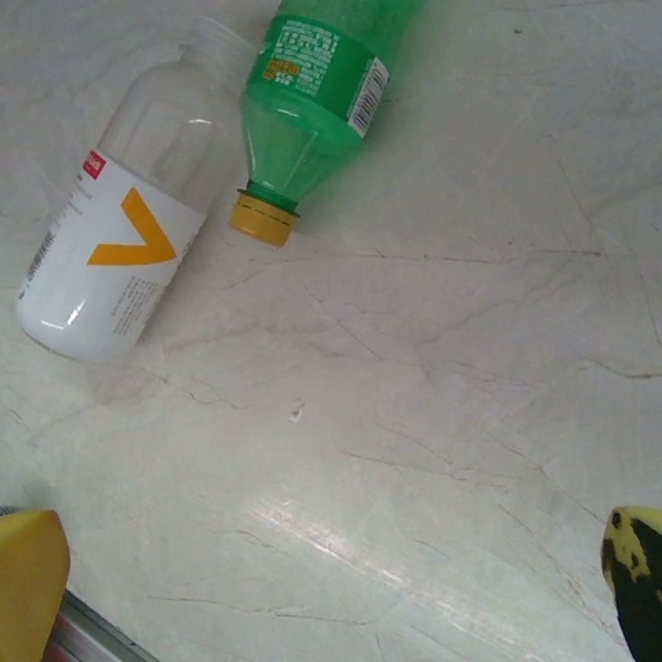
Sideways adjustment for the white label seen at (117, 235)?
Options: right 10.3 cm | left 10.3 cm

left 10.3 cm

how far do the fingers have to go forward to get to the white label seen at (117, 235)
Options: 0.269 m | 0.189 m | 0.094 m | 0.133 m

0.189 m

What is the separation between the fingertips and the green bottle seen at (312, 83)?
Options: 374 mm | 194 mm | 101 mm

194 mm

